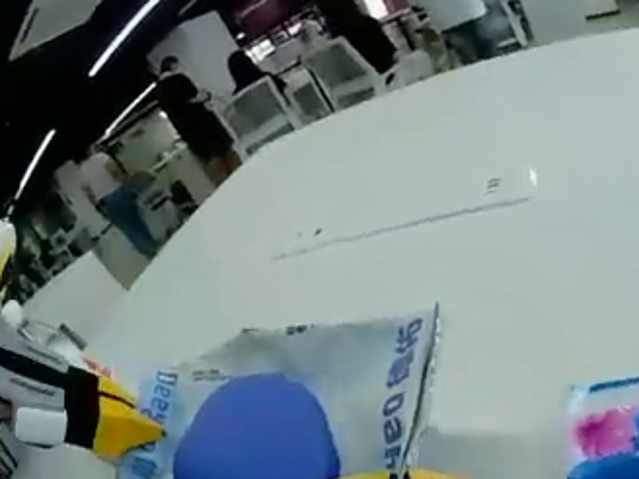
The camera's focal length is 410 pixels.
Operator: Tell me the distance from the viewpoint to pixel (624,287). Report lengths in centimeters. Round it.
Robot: 19
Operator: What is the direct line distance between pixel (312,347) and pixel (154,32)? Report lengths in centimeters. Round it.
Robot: 593
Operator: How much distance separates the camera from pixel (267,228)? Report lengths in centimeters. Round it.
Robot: 57
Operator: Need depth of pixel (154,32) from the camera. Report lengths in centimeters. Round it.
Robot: 481
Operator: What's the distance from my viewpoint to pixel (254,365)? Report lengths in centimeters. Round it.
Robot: 21
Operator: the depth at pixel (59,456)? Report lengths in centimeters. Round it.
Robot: 41
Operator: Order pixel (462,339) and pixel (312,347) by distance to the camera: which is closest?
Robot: pixel (312,347)
